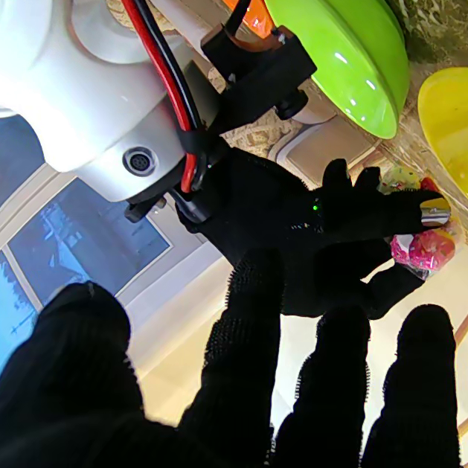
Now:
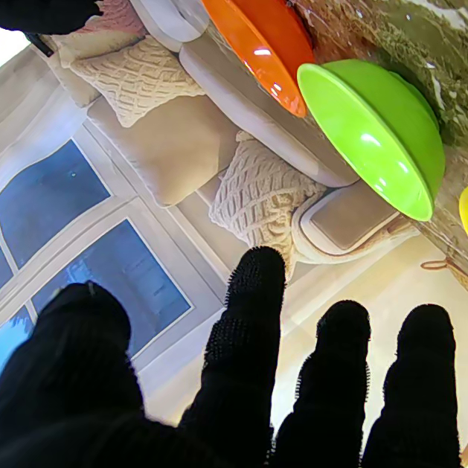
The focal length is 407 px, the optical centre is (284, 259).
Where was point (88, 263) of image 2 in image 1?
[63, 206]
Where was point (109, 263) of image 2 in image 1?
[84, 205]
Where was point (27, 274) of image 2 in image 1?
[1, 219]
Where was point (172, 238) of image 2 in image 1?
hidden
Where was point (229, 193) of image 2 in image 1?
hidden
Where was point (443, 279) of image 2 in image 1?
hidden
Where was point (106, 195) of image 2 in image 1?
hidden
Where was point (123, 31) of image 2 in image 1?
out of view
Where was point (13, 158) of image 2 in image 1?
out of view
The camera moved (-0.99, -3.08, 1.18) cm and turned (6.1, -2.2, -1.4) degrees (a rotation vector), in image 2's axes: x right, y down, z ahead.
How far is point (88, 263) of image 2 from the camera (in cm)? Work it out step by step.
Match in image 1: (63, 206)
Lens distortion: small
Corrected for the turn = (63, 206) rotated by (-6.1, 2.2, 1.4) degrees = (85, 245)
Parallax in y = 245 - 263 = -18 px
Pixels from centre = 245 - 259 = -14 px
Depth = (focal length * move down - pixels from centre * move ahead) / parallax = (407 * (-3.08) - (-14) * 1.18) / (-18) = (-1253.56 - (-16.52)) / (-18) = -1237.04 / (-18) = 68.7 cm
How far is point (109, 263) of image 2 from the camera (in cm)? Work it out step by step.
Match in image 1: (84, 205)
Lens distortion: small
Corrected for the turn = (84, 205) rotated by (-6.1, 2.2, 1.4) degrees = (106, 245)
Parallax in y = 245 - 263 = -18 px
Pixels from centre = 245 - 259 = -14 px
Depth = (focal length * move down - pixels from centre * move ahead) / parallax = (407 * (-3.08) - (-14) * 1.18) / (-18) = (-1253.56 - (-16.52)) / (-18) = -1237.04 / (-18) = 68.7 cm
